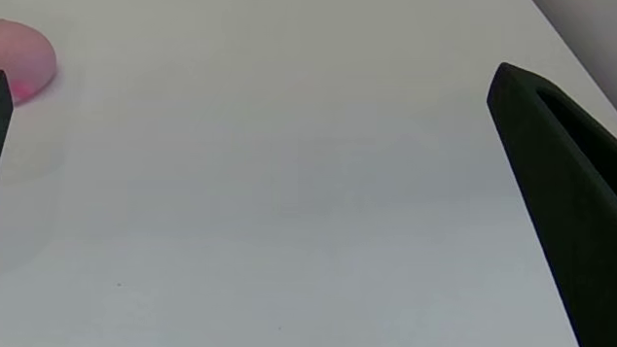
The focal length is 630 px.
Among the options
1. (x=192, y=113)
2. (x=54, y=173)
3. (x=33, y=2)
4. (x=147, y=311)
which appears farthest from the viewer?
(x=33, y=2)

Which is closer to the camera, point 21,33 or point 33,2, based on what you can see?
point 21,33

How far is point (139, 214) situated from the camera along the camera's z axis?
34.5 centimetres

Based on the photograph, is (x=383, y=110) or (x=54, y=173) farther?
(x=383, y=110)

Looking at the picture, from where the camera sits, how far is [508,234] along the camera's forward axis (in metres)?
0.364

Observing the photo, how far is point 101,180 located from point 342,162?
14.5 cm

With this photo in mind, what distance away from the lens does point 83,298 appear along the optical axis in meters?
0.303

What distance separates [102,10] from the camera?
0.497 meters

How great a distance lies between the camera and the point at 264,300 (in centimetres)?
31.6

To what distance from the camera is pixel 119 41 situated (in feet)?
1.528

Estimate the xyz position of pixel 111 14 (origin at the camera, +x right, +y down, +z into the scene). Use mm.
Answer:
(-163, -132, 493)

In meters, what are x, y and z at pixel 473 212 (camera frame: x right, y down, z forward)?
(0.088, 0.020, 0.373)

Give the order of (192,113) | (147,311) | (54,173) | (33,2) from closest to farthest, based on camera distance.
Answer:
(147,311) → (54,173) → (192,113) → (33,2)

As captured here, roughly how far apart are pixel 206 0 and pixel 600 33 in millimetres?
308

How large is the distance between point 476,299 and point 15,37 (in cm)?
30.5

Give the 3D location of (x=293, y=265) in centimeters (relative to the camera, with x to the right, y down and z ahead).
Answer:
(-0.9, 4.7, 33.2)

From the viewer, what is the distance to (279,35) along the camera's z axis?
48.7cm

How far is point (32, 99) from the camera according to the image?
406mm

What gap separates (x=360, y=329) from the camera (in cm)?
31.2

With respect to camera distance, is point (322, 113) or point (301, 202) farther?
point (322, 113)

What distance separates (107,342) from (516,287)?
201 millimetres

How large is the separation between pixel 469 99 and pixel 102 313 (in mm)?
281

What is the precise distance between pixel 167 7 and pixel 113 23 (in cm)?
5.0
